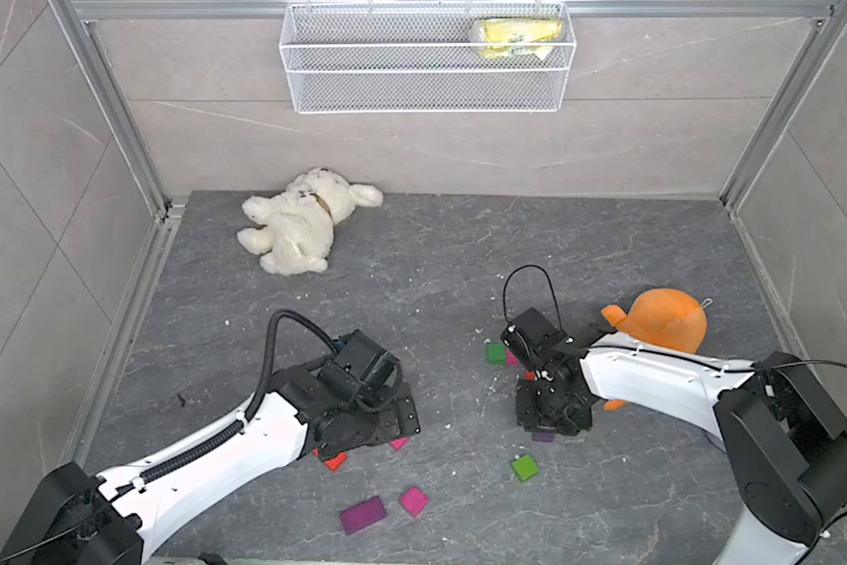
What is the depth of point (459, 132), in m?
1.153
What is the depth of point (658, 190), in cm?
127.0
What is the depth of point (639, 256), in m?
1.149
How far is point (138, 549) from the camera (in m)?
0.414
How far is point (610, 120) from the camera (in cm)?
111.4
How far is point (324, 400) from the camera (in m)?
0.599
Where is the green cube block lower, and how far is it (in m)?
(526, 468), 0.877 m
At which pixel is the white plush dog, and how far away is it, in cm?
(293, 238), 104.4 cm
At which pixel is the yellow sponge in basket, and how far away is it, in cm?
(497, 38), 87.0 cm
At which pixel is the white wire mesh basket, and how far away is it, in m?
(467, 57), 0.915 m
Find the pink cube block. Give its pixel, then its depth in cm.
(415, 501), 84.8 cm
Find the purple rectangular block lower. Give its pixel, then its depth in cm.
(359, 516), 83.7 cm
